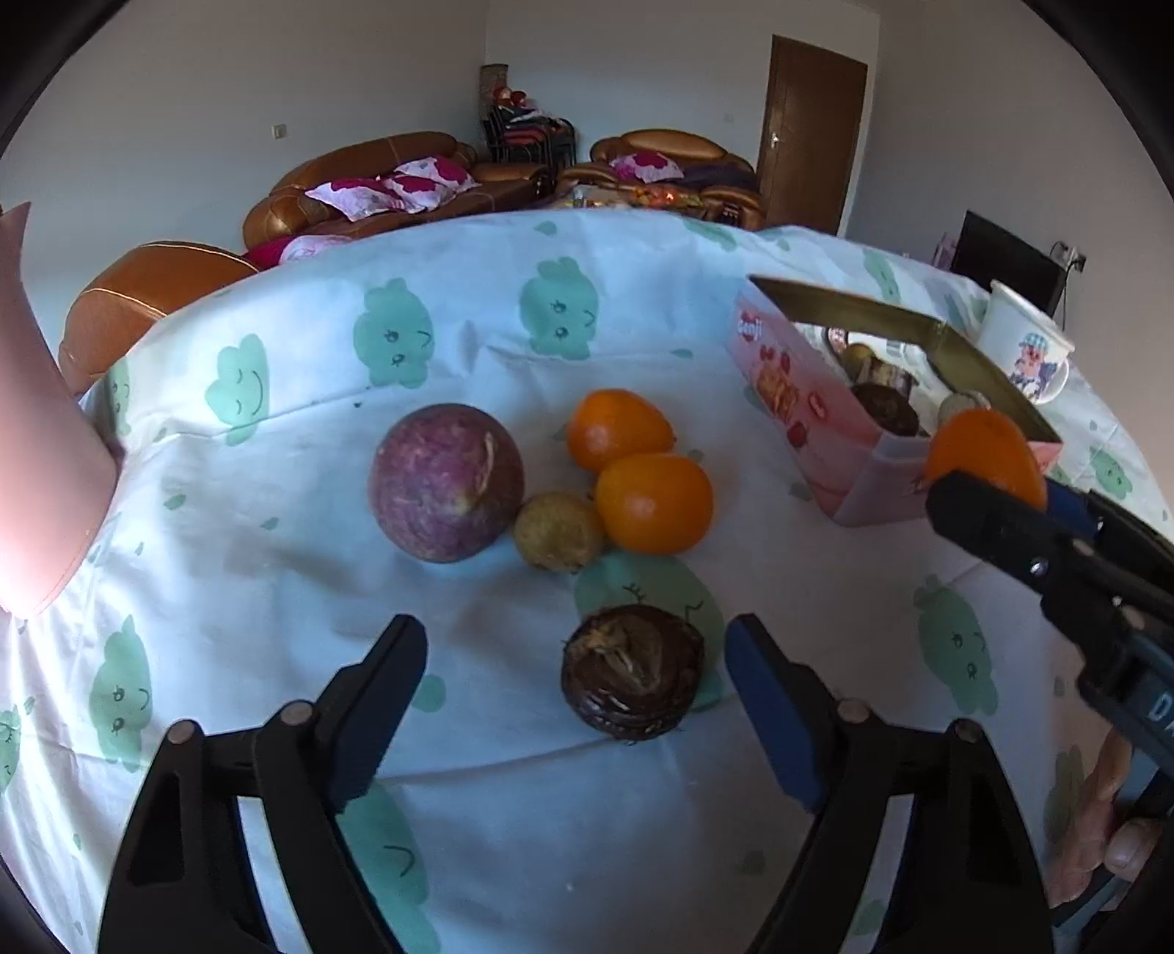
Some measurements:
How wide must the gripper open to fit around the purple-brown fruit at (446, 485)? Round it. Around 2 inches
Roughly how far is the purple-brown fruit at (446, 485) from the dark brown fruit at (633, 660) in the actual scene? Round it. Around 3 inches
Distance of the purple-brown fruit at (446, 485) from the lens? Round it. Around 5 inches
